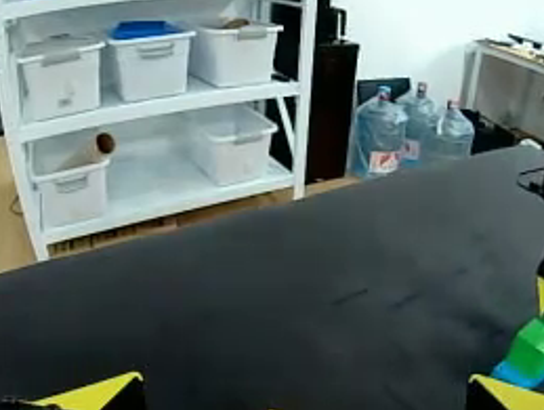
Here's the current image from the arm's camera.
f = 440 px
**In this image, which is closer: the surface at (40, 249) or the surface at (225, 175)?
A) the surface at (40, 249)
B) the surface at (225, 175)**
A

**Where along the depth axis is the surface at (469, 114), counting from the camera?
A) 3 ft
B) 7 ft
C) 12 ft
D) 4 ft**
B

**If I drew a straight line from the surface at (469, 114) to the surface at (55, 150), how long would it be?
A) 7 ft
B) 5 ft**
A

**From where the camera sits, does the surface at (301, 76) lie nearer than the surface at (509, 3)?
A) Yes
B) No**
A

